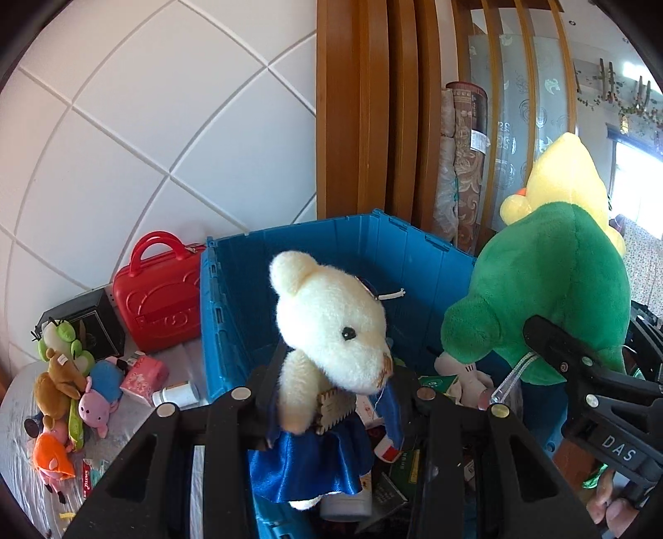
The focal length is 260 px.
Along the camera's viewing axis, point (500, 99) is 807 millimetres out.
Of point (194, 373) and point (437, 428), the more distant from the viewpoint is point (194, 373).
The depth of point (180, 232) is 623 millimetres.
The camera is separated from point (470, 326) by 118 millimetres.
